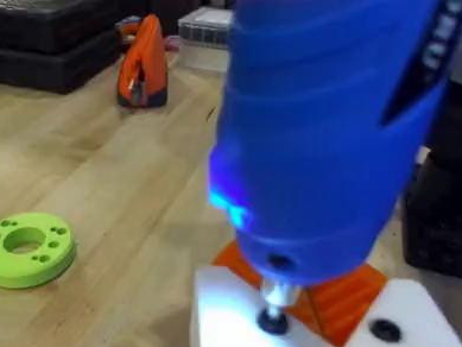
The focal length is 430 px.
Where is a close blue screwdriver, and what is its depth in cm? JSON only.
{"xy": [321, 131], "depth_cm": 7.9}
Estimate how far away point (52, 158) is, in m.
0.56
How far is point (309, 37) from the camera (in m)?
0.07
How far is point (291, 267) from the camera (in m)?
0.10
